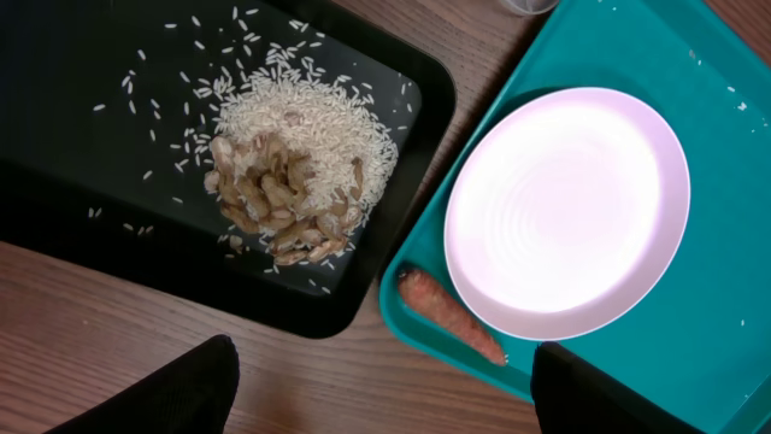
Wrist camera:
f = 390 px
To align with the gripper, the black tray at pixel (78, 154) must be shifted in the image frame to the right.
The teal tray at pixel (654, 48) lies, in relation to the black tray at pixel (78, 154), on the right side of it in the image.
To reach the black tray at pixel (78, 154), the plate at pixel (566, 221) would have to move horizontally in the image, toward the left.
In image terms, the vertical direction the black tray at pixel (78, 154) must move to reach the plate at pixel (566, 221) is down.
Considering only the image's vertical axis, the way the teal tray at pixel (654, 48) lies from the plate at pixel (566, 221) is up.
